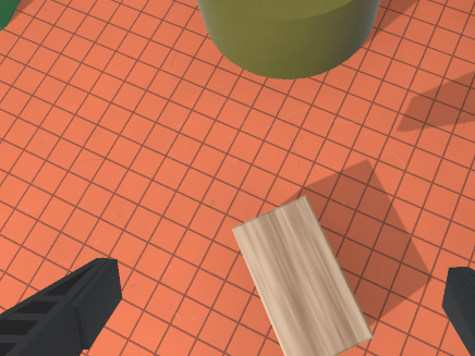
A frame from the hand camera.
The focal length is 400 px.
So is point x=459, y=33 left of the fingers, or right of them? Reply in plain English.
I'd say right.
Would the tool's pointing direction hit within 5 cm of the block at x=301, y=285? Answer yes or no.
Yes
Is the gripper going to be short of the block at x=301, y=285 even after moving 8 cm in the direction it points? Answer yes or no.
No
Report the distance point x=459, y=33 lies ahead of the fingertips along the gripper's heading. Answer in cm. Reply in plain English.
Estimated 14.7 cm.
